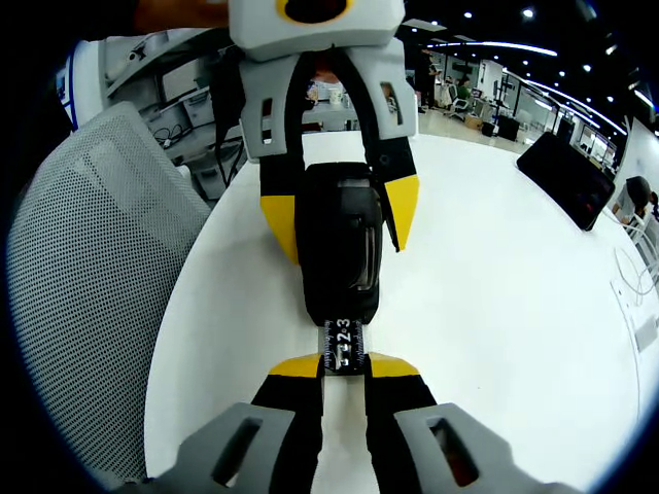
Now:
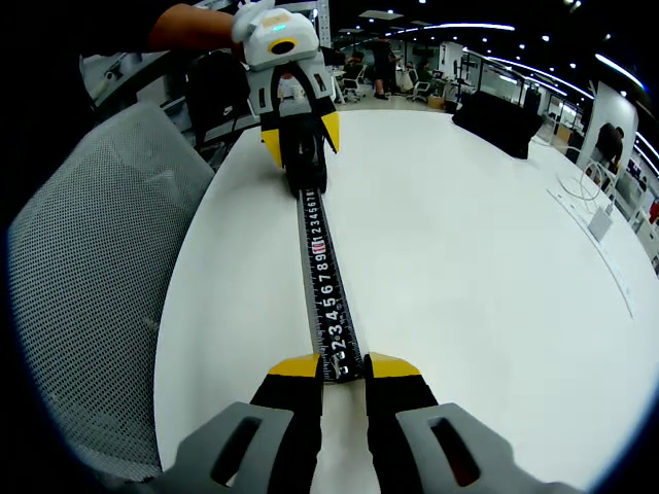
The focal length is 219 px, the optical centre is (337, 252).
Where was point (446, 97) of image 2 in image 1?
[483, 117]
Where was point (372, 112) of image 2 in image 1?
[424, 138]
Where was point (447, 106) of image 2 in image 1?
[483, 127]
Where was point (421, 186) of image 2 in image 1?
[502, 307]
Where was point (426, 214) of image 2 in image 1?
[502, 369]
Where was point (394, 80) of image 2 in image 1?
[432, 94]
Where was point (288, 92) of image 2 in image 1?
[324, 94]
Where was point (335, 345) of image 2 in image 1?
moved
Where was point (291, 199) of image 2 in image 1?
[308, 316]
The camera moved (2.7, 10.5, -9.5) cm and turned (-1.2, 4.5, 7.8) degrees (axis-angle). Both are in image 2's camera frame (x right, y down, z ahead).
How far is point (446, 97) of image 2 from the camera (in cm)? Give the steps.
Same point in image 1: (483, 117)
Lens distortion: too large to triangulate
Depth: about 337.6 cm
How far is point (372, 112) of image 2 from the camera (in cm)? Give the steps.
Same point in image 1: (424, 138)
Lens distortion: too large to triangulate
Depth: about 49.9 cm
